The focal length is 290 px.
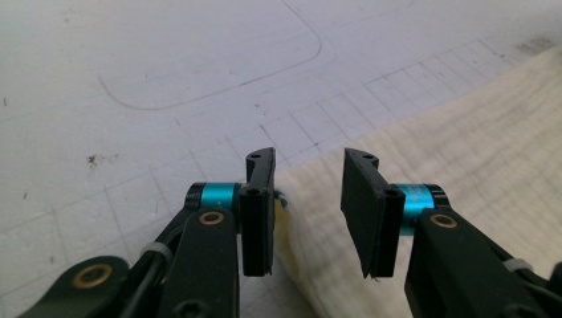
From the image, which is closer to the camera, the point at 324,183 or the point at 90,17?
the point at 324,183

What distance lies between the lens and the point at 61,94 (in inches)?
5.75

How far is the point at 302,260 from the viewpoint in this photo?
0.384 feet

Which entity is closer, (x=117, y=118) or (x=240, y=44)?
(x=117, y=118)

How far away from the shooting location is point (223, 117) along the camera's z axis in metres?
0.154

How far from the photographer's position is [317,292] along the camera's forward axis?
11.1 centimetres

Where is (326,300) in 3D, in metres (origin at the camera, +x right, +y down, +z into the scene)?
(0.018, 0.054, 0.110)

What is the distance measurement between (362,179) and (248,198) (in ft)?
0.111

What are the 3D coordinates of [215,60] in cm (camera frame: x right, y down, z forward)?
(-4.1, -6.1, 17.8)

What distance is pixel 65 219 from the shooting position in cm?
11.3

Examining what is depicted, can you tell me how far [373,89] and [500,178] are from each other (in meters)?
0.089

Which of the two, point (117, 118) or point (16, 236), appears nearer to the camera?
point (16, 236)

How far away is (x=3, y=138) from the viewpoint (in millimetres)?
128

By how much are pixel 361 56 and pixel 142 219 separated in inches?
6.83

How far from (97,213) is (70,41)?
11.6 centimetres

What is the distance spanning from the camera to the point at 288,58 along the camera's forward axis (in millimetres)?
190

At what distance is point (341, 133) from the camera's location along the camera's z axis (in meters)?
0.161
